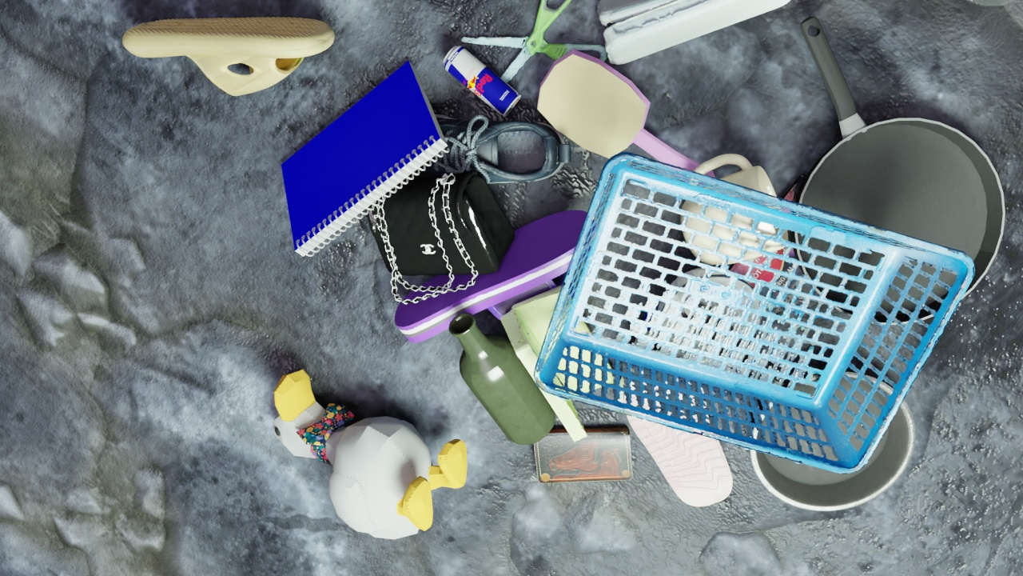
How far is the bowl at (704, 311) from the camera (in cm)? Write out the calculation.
Edge pixels: (704, 269), (704, 364)
Real span ≈ 11.1 cm
Span in the image = 364 - 269 = 95 px
Focal length ≈ 730 px
Depth = focal length · real span / span in the image = 730 · 11.1 / 95 = 85.3 cm
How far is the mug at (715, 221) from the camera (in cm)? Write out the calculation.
Edge pixels: (729, 153), (729, 264)
Real span ≈ 12.4 cm
Span in the image = 264 - 153 = 111 px
Depth = focal length · real span / span in the image = 730 · 12.4 / 111 = 81.5 cm
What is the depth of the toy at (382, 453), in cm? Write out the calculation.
Edge pixels: (273, 398), (465, 484)
Real span ≈ 26.9 cm
Span in the image = √((465 - 273)² + (484 - 398)²) = 210 px
Depth = focal length · real span / span in the image = 730 · 26.9 / 210 = 93.5 cm
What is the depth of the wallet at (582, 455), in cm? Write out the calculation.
Edge pixels: (534, 455), (631, 452)
Real span ≈ 12.6 cm
Span in the image = √((631 - 534)² + (455 - 452)²) = 97 px
Depth = focal length · real span / span in the image = 730 · 12.6 / 97 = 94.8 cm
